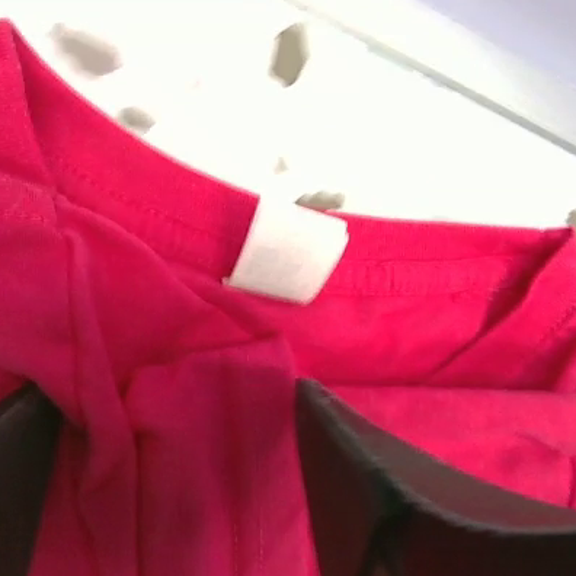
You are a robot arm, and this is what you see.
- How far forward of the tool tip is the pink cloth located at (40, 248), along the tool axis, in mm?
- 17 mm
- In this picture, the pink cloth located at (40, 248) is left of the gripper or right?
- Left
